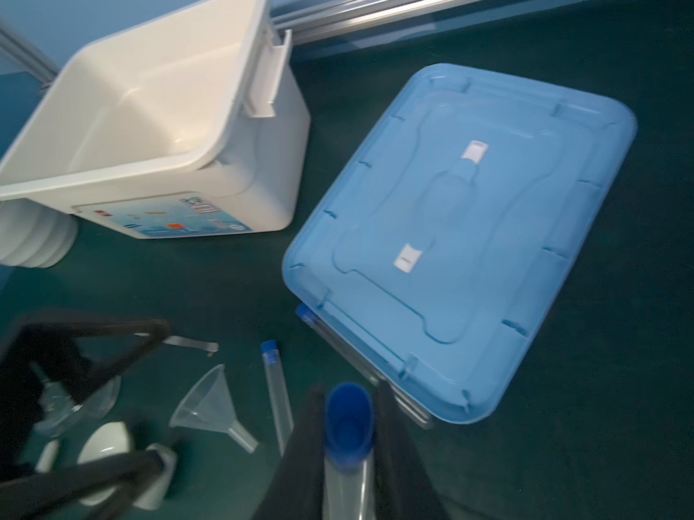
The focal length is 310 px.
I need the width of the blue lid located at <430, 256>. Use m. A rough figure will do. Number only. 0.25
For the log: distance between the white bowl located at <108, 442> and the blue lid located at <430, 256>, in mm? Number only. 390
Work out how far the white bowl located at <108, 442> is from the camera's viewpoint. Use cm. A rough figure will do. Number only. 34
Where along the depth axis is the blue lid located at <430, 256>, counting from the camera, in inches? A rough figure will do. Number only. 13
